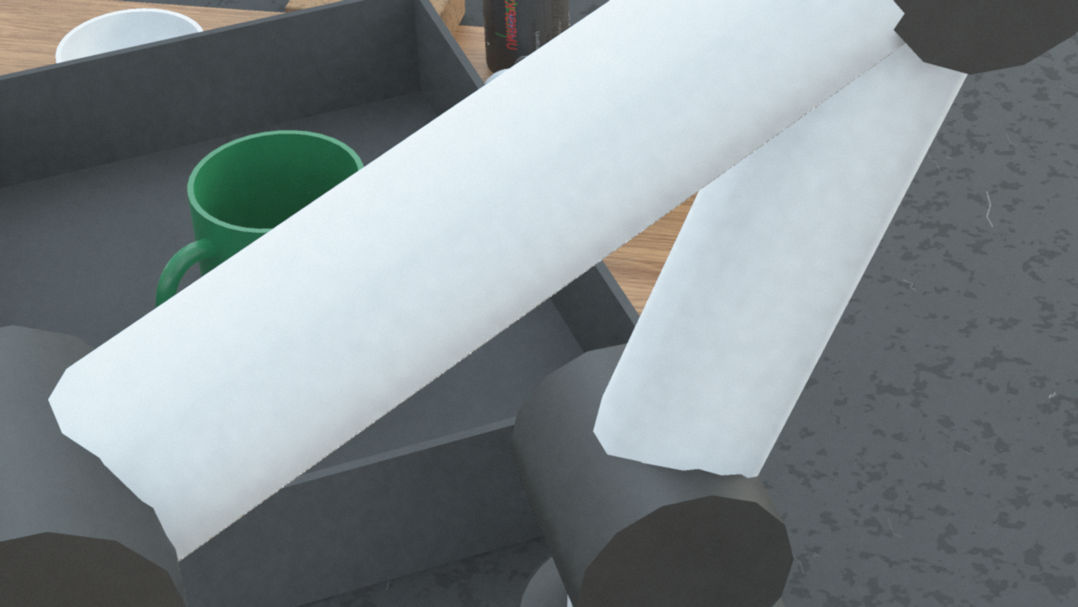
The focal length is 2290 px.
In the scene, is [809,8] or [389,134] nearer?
[809,8]

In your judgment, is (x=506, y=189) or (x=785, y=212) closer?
(x=506, y=189)

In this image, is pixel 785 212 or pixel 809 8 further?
pixel 785 212

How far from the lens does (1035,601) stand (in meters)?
1.061

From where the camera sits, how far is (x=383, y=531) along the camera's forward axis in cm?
106.6

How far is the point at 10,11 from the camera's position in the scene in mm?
1516

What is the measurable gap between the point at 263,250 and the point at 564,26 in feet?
2.267

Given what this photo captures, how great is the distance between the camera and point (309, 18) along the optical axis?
1357mm

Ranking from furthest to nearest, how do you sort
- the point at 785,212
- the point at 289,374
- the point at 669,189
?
the point at 785,212 > the point at 669,189 > the point at 289,374

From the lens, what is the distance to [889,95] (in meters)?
0.834

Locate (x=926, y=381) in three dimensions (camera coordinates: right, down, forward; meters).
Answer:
(0.201, 0.041, 1.187)

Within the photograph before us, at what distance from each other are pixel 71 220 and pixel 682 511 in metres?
0.541

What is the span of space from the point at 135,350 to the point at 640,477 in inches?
10.37

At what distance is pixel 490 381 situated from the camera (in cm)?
119.3

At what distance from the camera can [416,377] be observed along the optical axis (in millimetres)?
749

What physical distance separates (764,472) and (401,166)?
1.432 ft

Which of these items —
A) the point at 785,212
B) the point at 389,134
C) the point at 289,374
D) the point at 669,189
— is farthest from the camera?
the point at 389,134

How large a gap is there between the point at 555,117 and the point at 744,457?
22.5 centimetres

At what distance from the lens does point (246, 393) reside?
0.718m

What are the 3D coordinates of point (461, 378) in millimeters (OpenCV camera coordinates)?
(-40, 39, 1196)

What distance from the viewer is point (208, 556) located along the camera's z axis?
3.401 ft

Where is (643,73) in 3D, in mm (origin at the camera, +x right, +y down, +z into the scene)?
(35, -76, 760)

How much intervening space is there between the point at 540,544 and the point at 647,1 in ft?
1.296
